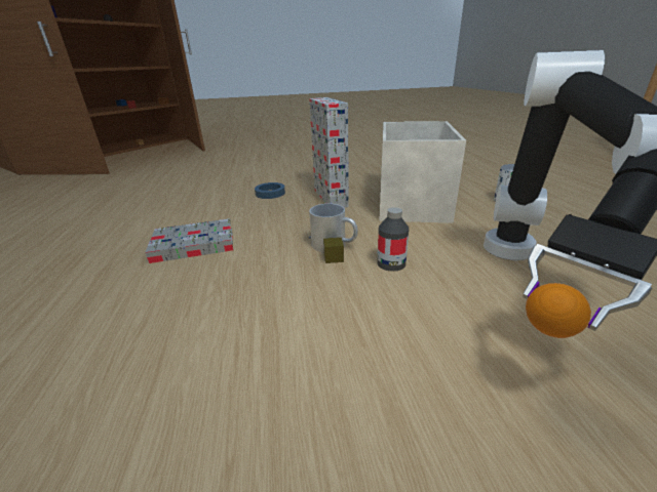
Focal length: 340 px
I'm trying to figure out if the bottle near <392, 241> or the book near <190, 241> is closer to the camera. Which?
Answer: The bottle
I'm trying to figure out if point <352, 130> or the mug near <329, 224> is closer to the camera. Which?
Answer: The mug near <329, 224>
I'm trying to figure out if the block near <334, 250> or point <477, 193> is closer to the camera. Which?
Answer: The block near <334, 250>
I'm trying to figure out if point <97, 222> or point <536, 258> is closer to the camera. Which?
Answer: Point <536, 258>
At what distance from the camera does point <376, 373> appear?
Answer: About 487mm
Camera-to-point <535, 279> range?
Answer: About 414mm
